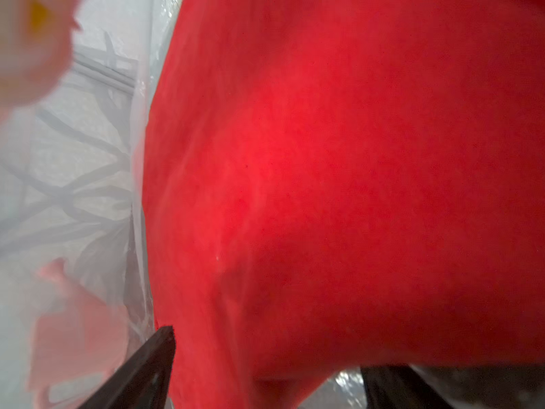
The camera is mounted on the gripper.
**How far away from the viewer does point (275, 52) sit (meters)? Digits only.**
0.097

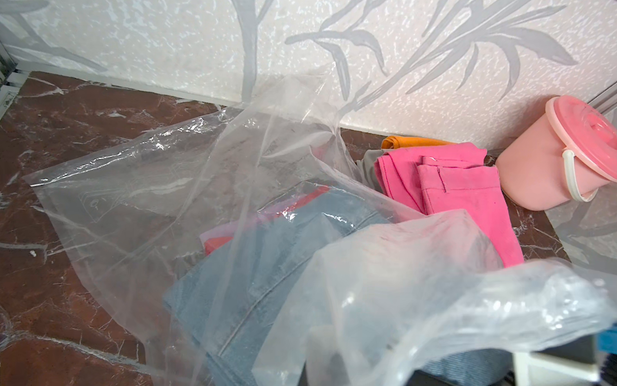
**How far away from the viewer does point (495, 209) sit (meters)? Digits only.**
0.462

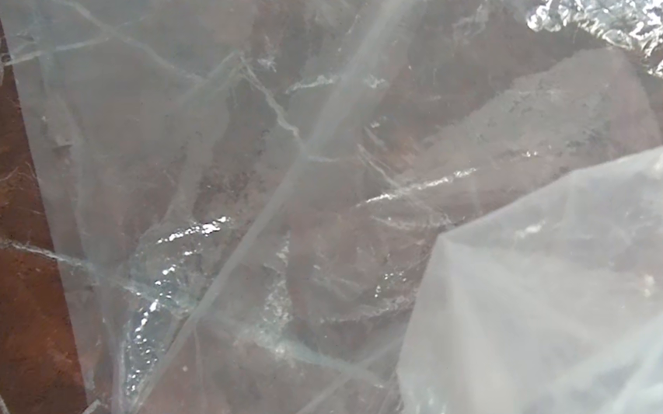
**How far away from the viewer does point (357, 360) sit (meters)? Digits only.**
0.259

